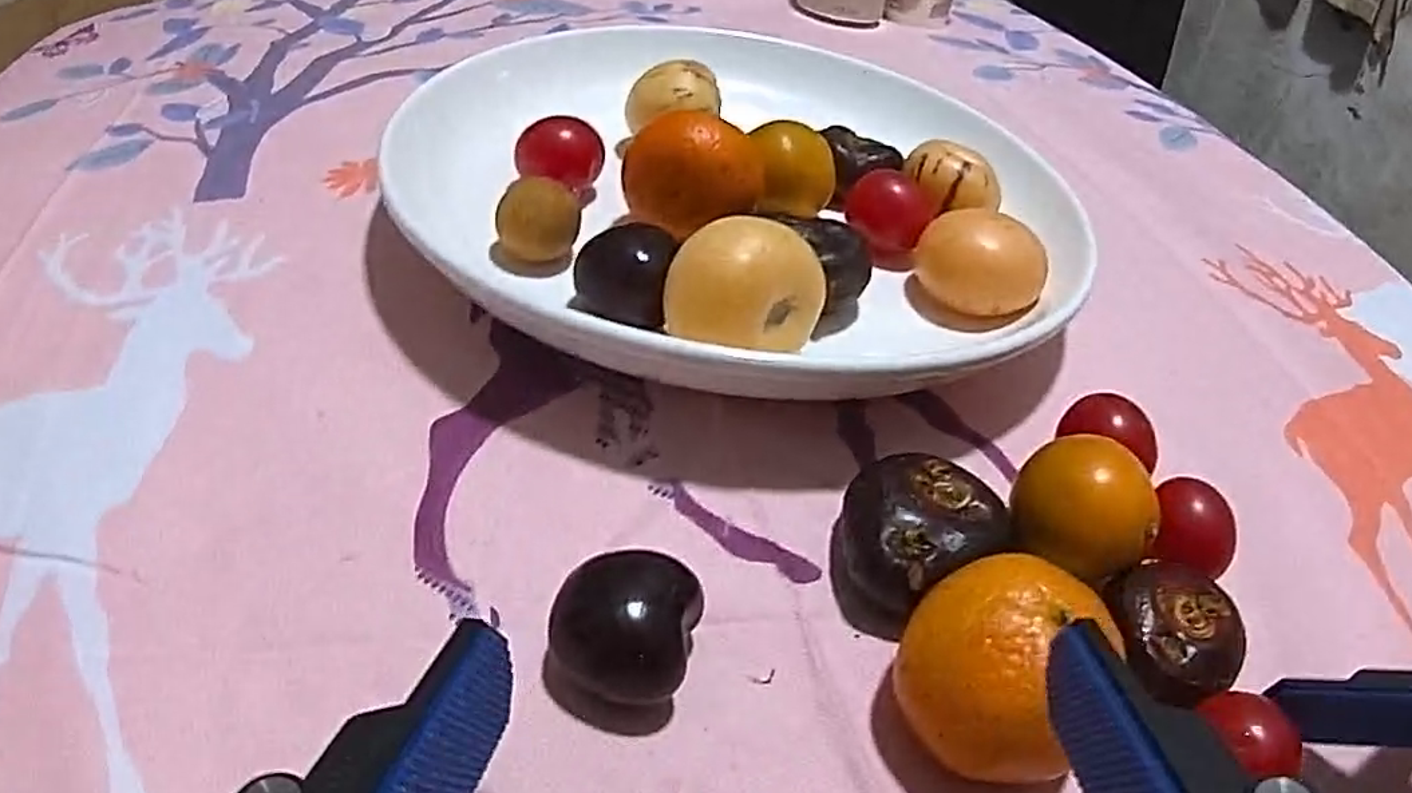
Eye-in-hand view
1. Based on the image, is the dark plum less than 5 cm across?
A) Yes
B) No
A) Yes
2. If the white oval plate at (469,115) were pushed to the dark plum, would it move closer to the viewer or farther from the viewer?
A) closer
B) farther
A) closer
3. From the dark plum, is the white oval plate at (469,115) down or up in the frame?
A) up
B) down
A) up
